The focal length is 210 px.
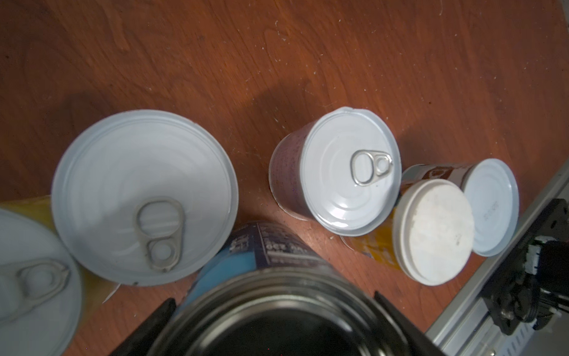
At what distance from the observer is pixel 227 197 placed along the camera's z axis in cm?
10.7

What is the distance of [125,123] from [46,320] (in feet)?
0.273

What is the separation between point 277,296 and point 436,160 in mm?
263

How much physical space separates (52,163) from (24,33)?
0.245ft

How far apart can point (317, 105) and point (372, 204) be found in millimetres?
99

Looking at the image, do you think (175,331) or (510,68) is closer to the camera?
(175,331)

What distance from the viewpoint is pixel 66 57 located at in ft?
0.431

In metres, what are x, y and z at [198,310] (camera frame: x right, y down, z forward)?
(-0.023, 0.033, 0.055)

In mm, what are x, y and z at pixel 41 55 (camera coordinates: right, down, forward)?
(-151, -72, 127)

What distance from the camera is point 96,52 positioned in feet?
0.450

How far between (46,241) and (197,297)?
0.254 feet

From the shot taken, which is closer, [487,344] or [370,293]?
[370,293]

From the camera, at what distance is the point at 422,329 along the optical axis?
0.787ft

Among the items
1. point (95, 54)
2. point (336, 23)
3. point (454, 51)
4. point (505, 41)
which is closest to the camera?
point (95, 54)

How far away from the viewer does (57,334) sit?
3.21 inches

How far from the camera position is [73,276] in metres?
0.084

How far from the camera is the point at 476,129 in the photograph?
27.5 centimetres

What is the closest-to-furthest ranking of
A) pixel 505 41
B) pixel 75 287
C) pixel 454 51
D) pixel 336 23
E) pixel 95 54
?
pixel 75 287 → pixel 95 54 → pixel 336 23 → pixel 454 51 → pixel 505 41

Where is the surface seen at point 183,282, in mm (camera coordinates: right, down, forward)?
(-76, 73, 152)

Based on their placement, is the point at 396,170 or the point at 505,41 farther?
the point at 505,41

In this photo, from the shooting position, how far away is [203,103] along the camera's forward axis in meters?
0.160

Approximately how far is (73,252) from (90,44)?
0.423 feet

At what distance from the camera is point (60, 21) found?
131mm
